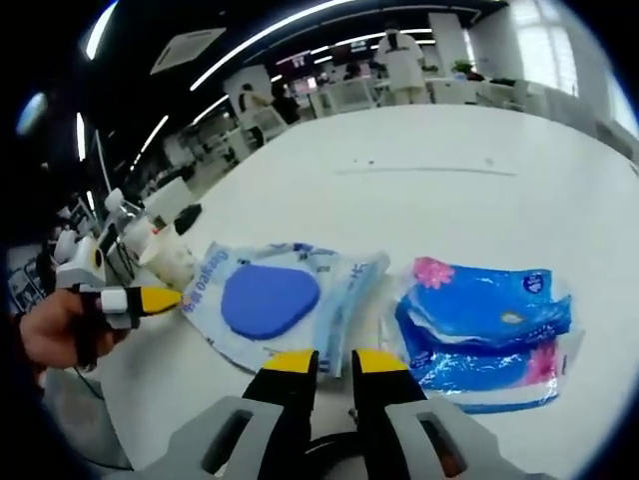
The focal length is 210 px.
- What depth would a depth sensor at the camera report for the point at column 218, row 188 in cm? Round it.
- approximately 54cm
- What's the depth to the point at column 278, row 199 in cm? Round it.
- approximately 34cm
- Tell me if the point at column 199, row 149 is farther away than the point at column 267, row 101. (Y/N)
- Y
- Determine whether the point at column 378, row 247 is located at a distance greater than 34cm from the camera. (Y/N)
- N
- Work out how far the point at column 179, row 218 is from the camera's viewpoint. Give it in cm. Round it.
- approximately 40cm
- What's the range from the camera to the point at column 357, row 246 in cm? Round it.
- approximately 21cm
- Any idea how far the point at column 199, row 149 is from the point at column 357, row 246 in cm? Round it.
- approximately 516cm
